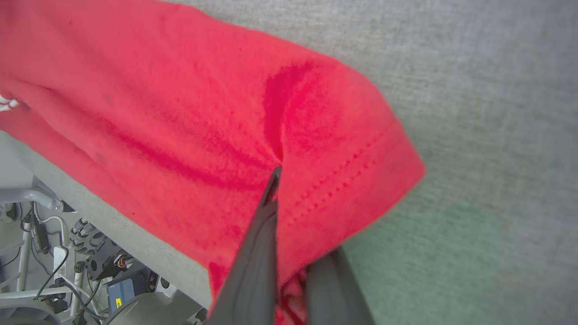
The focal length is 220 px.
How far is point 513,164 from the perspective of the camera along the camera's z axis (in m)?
0.082

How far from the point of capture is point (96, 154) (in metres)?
0.165

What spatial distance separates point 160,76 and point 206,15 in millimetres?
48

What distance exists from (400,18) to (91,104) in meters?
0.215

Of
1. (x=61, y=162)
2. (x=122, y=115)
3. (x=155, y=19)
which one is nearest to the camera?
(x=155, y=19)

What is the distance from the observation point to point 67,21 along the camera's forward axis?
167 millimetres

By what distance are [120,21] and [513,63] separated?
212 millimetres

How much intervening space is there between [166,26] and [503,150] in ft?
0.595

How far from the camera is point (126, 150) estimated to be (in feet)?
0.512

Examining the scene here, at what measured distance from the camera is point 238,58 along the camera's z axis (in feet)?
0.374

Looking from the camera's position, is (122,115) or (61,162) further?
(61,162)

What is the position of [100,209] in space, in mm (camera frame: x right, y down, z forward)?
(-163, 45, 187)

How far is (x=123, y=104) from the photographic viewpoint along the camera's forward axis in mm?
150

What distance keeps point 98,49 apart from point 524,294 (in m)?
0.285

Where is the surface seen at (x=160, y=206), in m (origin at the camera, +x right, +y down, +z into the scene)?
(-0.085, 0.032, 0.145)

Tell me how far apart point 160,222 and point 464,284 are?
17.7 centimetres

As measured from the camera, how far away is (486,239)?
0.088 meters

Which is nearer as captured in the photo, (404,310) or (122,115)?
(404,310)

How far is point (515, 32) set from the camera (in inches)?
3.10

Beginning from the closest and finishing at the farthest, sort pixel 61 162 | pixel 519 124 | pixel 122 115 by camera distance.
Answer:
1. pixel 519 124
2. pixel 122 115
3. pixel 61 162

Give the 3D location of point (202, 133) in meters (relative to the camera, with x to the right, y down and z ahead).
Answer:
(-0.050, -0.015, 0.132)

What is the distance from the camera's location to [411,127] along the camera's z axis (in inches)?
3.68

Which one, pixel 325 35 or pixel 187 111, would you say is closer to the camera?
pixel 325 35
